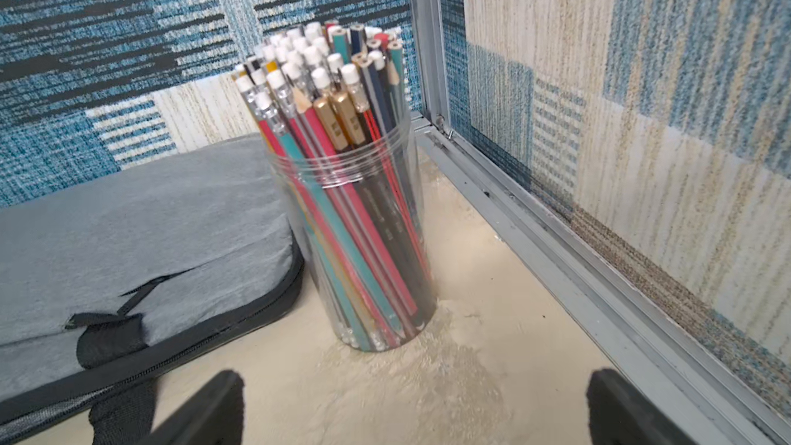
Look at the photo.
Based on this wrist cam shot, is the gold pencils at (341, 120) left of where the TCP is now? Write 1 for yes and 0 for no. 1
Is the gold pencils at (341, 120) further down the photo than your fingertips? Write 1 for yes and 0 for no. 0.
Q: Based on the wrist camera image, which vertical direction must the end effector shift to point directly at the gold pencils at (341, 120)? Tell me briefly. Up, toward the gold pencils at (341, 120).
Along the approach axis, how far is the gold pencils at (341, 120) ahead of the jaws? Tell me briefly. Around 106 mm to go.
